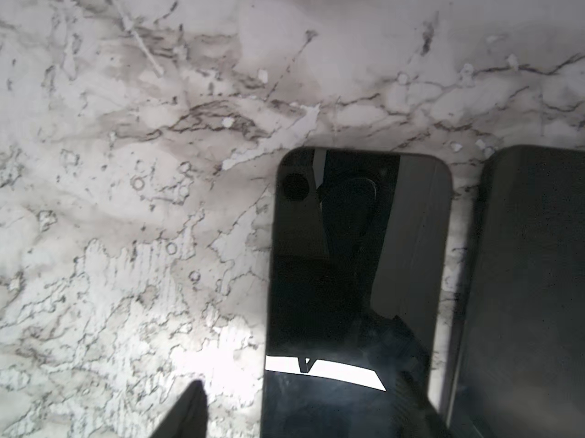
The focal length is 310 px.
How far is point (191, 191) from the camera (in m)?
0.137
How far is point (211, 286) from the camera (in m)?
0.140
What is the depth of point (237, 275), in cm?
13.9
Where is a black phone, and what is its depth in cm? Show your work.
Location: (361, 206)
Edge pixels: (268, 320), (434, 333)
Span in the image = √((434 − 268)² + (333 − 320)²) = 167 px
Real span ≈ 7.0 cm
Depth = focal length × real span / span in the image = 310 × 7.0 / 167 = 13.0 cm
